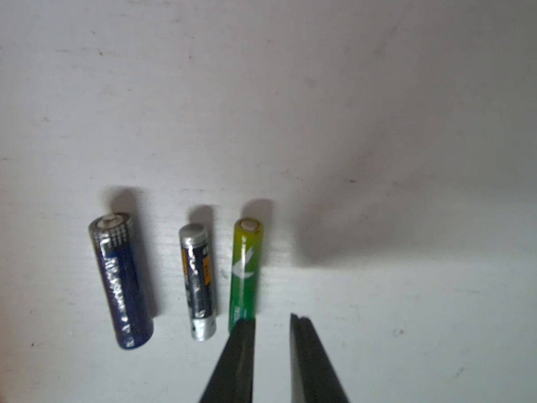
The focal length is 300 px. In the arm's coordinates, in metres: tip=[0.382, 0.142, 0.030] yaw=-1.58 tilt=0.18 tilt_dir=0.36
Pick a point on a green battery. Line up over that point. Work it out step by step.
Green battery: pixel (248, 227)
Going straight down, the gripper lands at: (272, 290)
Gap right in the image ~ -0.008 m
Gap up in the image ~ 0.027 m
Image right, in the arm's axes = (cos(yaw), sin(yaw)) = (cos(-1.58), sin(-1.58)) = (-0.009, -1.000)
Image up, in the arm's axes = (-sin(yaw), cos(yaw)) = (1.000, -0.009)
Move = gap right * image right + gap up * image up = -0.008 * (-0.009, -1.000) + 0.027 * (1.000, -0.009) = (0.027, 0.008) m
Target = tip + move = (0.382, 0.142) + (0.027, 0.008) = (0.409, 0.150) m
Distance to move = sqrt(0.027**2 + 0.008**2) = 0.028 m
Already lined up (within 0.02 m)? 0.028 >= 0.02, so no
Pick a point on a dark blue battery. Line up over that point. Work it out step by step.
Dark blue battery: pixel (109, 230)
Going straight down, the gripper lands at: (272, 290)
Gap right in the image ~ -0.052 m
Gap up in the image ~ 0.029 m
Image right, in the arm's axes = (cos(yaw), sin(yaw)) = (cos(-1.58), sin(-1.58)) = (-0.009, -1.000)
Image up, in the arm's axes = (-sin(yaw), cos(yaw)) = (1.000, -0.009)
Move = gap right * image right + gap up * image up = -0.052 * (-0.009, -1.000) + 0.029 * (1.000, -0.009) = (0.029, 0.052) m
Target = tip + move = (0.382, 0.142) + (0.029, 0.052) = (0.411, 0.194) m
Distance to move = sqrt(0.029**2 + 0.052**2) = 0.060 m
Already lined up (within 0.02 m)? 0.060 >= 0.02, so no
